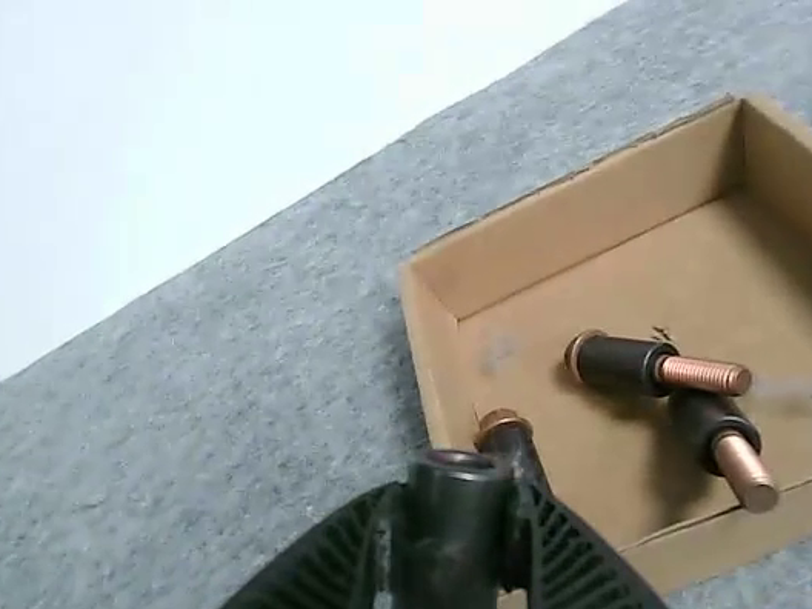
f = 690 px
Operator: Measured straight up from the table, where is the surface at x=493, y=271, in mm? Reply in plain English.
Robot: Its height is 19 millimetres.
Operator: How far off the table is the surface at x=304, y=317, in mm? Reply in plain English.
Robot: Its height is 0 millimetres.
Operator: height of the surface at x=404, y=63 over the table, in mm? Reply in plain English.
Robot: It's 37 millimetres up.
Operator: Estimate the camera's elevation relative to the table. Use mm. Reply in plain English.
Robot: It's 190 millimetres up.
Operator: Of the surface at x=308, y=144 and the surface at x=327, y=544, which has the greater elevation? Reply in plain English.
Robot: The surface at x=327, y=544 is higher.
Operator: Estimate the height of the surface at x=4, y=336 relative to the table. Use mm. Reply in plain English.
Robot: Its height is 22 millimetres.
